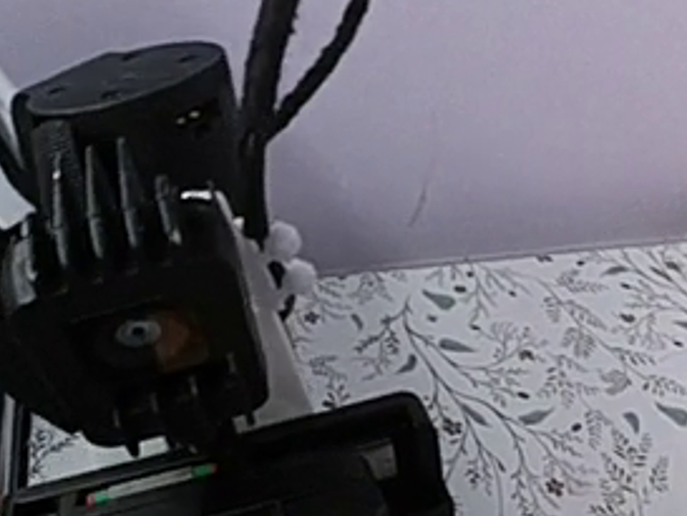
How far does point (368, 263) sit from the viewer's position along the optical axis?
850 millimetres

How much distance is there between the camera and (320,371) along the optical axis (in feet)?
2.205

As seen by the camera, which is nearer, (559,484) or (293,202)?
(559,484)

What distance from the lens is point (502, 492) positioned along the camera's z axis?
22.73 inches

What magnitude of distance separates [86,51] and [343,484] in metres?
0.579

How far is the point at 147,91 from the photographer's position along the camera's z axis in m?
0.217

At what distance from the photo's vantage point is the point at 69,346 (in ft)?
0.408

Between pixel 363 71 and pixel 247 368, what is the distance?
0.617 metres

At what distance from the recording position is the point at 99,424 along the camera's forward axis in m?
0.142

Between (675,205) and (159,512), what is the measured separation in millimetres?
835

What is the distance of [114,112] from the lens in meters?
0.213

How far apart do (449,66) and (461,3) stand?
0.060 metres

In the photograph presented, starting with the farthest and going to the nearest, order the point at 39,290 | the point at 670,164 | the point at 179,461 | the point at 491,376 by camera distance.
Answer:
1. the point at 670,164
2. the point at 491,376
3. the point at 179,461
4. the point at 39,290

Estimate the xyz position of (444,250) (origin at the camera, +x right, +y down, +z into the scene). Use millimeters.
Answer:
(101, -8, 860)

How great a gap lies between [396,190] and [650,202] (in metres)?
0.290

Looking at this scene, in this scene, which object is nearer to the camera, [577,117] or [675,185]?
[577,117]

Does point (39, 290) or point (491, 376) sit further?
point (491, 376)

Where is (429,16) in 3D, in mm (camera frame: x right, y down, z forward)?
(72, -207, 713)

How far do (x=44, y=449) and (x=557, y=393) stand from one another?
397mm

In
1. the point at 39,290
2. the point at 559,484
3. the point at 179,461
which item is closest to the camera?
the point at 39,290

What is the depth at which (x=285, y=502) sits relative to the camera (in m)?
0.166

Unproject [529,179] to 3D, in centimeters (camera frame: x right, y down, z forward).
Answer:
(18.3, -7.8, 83.3)

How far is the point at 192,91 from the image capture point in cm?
22.1
